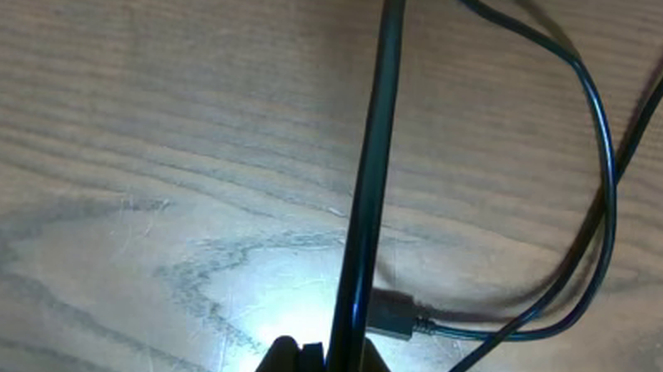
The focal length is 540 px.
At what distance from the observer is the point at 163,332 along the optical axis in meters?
0.24

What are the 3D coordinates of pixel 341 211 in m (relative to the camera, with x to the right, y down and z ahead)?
(0.004, 0.011, 0.233)

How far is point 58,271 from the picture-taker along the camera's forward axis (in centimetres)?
23.6

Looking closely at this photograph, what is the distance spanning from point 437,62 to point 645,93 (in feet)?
0.29

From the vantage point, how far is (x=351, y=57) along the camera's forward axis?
0.733ft

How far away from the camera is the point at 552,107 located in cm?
22.8

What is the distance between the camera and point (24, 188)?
0.754 ft

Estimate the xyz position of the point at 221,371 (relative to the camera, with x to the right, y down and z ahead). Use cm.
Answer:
(-5.0, 8.4, 24.5)

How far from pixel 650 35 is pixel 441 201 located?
0.363 ft

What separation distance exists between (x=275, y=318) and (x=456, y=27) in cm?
14.7

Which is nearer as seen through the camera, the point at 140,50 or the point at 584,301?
the point at 140,50

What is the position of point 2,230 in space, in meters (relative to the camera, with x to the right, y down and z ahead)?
(-0.144, 0.019, 0.233)

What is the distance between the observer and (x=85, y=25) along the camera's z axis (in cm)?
22.0

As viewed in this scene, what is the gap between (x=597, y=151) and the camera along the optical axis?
0.23 meters

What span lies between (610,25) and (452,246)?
113 millimetres

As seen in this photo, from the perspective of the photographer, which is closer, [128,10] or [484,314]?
[128,10]

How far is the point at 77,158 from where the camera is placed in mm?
228

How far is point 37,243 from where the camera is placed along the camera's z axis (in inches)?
9.21

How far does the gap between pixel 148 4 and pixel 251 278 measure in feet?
0.41

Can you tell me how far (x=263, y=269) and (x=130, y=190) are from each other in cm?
6.7

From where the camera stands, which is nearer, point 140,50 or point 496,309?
point 140,50
